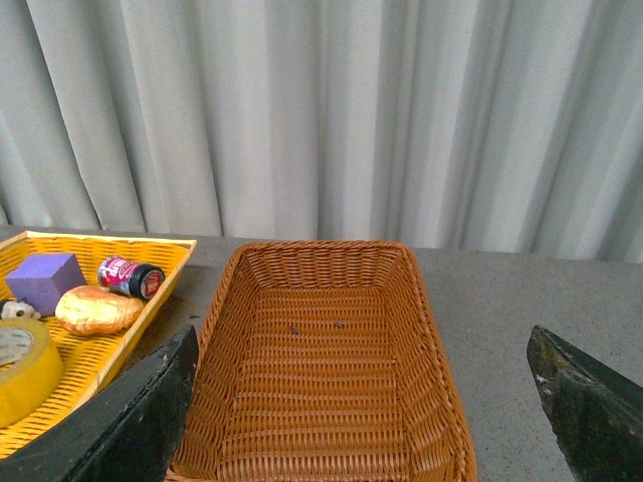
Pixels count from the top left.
Along the tool axis, the brown basket @ 325,382 sits beyond the tool tip by twenty-one centimetres.
The tape @ 27,382 sits forty-two centimetres from the gripper's fingertips.
The in-plane displacement between the gripper axis and the brown basket @ 325,382 amounts to one centimetre to the left and twenty-six centimetres down.
